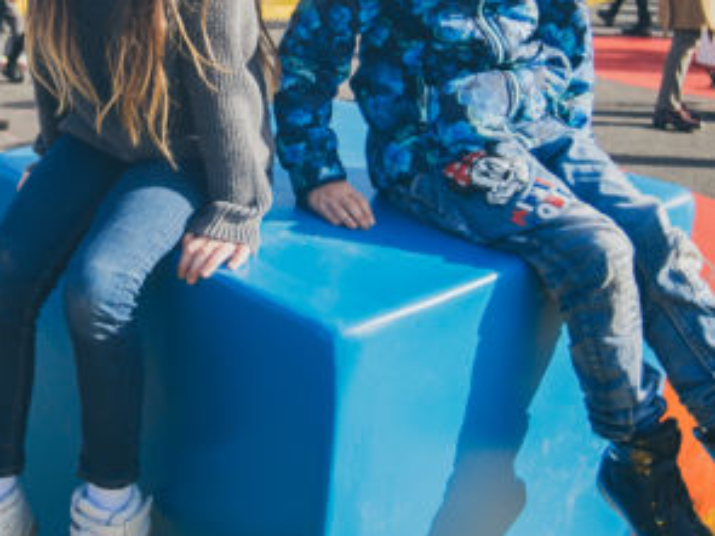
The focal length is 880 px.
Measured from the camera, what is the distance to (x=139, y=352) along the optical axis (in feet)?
5.33

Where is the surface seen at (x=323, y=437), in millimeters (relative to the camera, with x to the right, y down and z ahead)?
(-60, 256, 1422)

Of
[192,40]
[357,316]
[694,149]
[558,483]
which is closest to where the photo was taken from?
[357,316]

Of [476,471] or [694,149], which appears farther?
[694,149]

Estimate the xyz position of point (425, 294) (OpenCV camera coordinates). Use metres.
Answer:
(0.10, 0.04, 1.54)

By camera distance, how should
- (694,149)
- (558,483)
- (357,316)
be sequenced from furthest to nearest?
(694,149) > (558,483) > (357,316)

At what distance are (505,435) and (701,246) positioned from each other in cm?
92

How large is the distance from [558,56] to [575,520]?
1.03 meters

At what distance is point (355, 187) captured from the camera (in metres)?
2.09

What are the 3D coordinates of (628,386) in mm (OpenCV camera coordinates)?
(484, 206, 1789)

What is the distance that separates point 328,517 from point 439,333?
35cm

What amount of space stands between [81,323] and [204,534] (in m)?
0.47

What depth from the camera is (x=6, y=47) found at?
23.9 feet

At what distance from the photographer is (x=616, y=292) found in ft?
5.63

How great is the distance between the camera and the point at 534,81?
2.05 m

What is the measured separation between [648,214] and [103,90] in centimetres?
114

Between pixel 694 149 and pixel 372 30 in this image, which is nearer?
pixel 372 30

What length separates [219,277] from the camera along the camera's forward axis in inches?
60.8

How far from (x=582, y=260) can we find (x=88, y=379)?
91 centimetres

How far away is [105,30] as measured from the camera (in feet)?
5.65

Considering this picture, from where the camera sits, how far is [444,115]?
192 centimetres

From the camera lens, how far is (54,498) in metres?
2.06

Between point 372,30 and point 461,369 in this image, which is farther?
point 372,30
